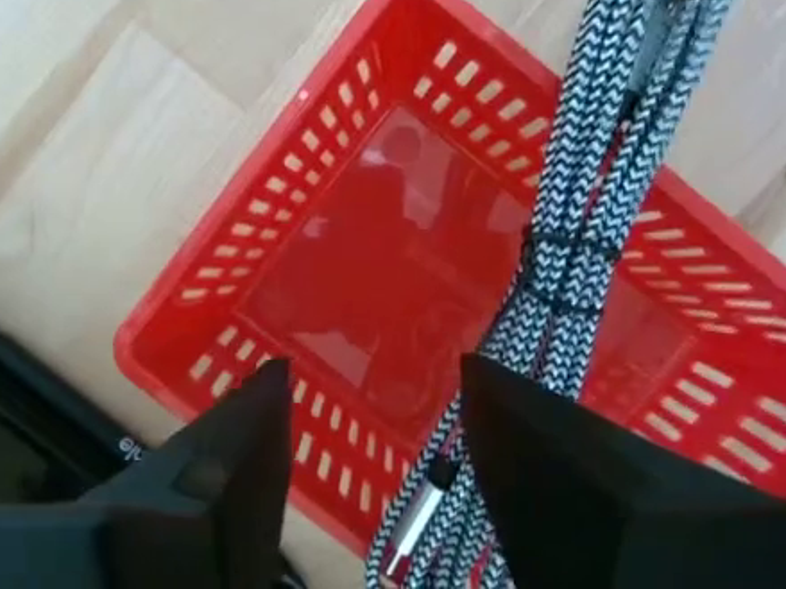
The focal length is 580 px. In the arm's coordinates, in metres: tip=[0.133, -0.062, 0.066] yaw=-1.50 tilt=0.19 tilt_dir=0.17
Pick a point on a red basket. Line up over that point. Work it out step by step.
Red basket: at (339, 269)
Spot straight below the gripper: (355, 295)
Offset right in the picture ≈ -0.004 m
Offset up in the picture ≈ 0.008 m
Picture right, in the arm's axes = (cos(yaw), sin(yaw)) = (cos(-1.50), sin(-1.50)) = (0.071, -0.997)
Picture up, in the arm's axes = (-sin(yaw), cos(yaw)) = (0.997, 0.071)
Move = offset right * picture right + offset up * picture up = -0.004 * (0.071, -0.997) + 0.008 * (0.997, 0.071) = (0.008, 0.005) m
Target = tip + move = (0.133, -0.062) + (0.008, 0.005) = (0.141, -0.057) m
Distance to move = sqrt(0.008^2 + 0.005^2) = 0.009 m
Lined up to begin with (within 0.02 m)? 0.009 < 0.02, so yes
